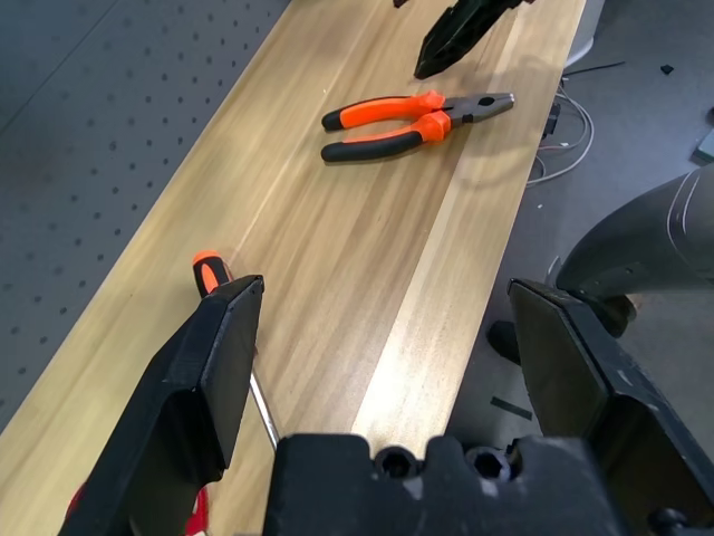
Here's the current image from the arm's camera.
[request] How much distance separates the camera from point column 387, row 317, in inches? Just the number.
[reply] 11.7
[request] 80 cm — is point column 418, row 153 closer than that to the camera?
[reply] Yes.
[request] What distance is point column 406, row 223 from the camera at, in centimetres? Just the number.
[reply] 32.7
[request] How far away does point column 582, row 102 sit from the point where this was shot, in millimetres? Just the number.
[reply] 1077
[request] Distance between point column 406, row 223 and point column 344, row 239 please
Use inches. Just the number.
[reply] 1.9
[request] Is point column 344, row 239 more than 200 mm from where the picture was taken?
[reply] Yes.
